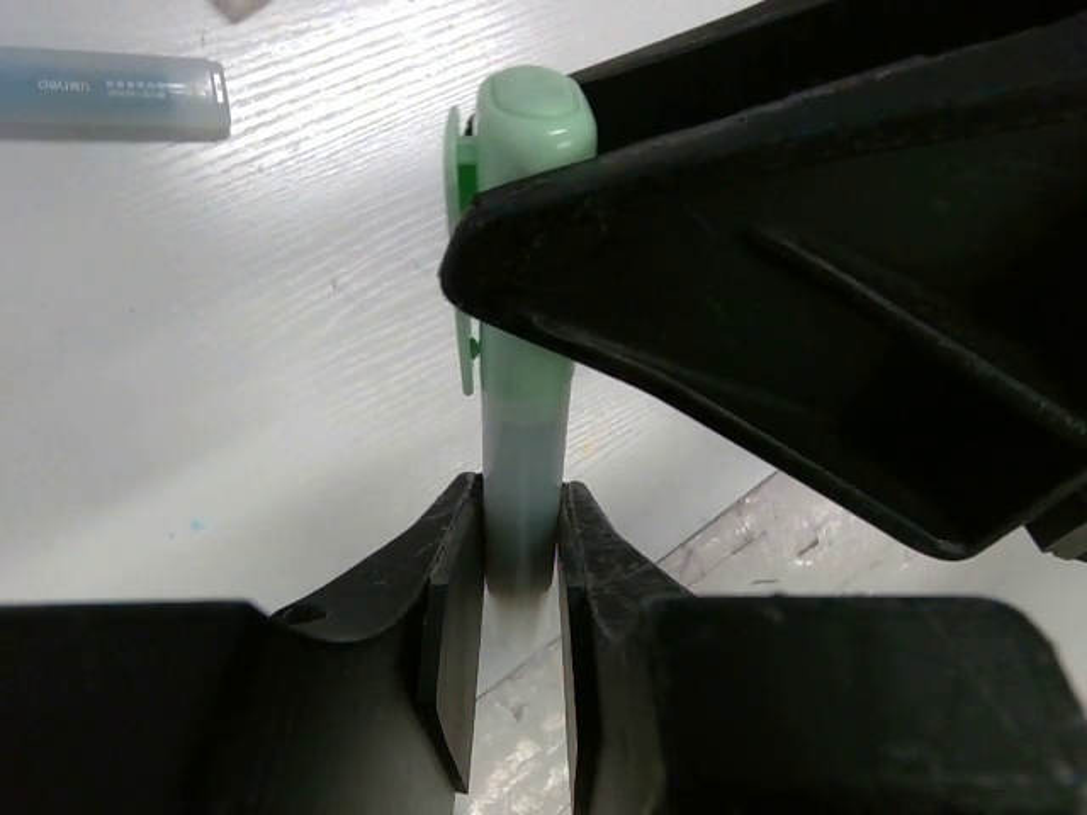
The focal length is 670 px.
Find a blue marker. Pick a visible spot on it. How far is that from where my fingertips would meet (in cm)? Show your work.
Where the fingertips would meet: at (522, 489), depth ~ 14.9 cm
Blue marker: at (58, 94), depth ~ 21.1 cm
Ahead = object depth - fingertip depth = 21.1 - 14.9 = 6.2 cm
Right of the fingertips ~ -15.2 cm
Down from the fingertips ~ -12.0 cm
Total distance = sqrt(ahead**2 + right**2 + down**2) = sqrt(6.2**2 + (-15.2)**2 + (-12.0)**2) = 20.3 cm
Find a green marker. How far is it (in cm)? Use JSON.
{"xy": [534, 126], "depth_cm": 7.3}
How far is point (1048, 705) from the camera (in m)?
0.034
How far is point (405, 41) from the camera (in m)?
0.271
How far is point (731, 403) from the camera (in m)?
0.082
